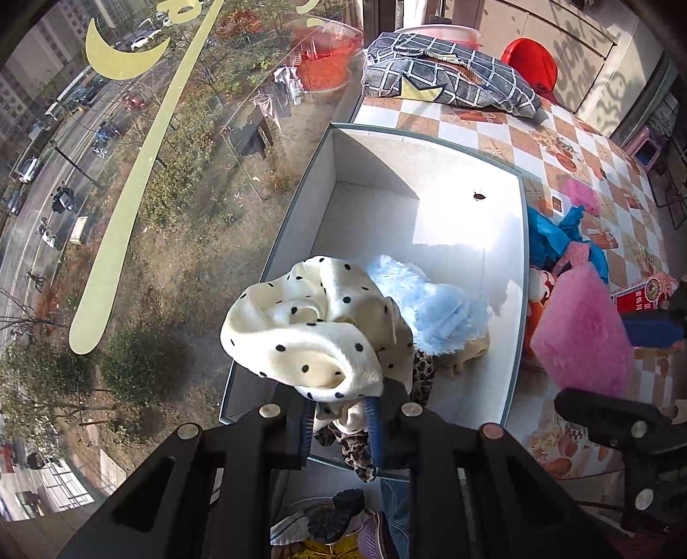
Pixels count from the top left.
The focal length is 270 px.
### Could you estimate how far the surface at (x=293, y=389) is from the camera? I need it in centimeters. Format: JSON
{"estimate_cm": 8.7}

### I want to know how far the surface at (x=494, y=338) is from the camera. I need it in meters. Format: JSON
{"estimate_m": 0.219}

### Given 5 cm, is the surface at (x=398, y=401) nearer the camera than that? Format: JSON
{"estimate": false}

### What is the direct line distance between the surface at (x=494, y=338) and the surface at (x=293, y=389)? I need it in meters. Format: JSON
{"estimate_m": 0.207}

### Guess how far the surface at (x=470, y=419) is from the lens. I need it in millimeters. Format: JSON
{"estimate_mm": 209}

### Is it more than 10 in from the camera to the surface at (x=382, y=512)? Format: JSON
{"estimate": true}

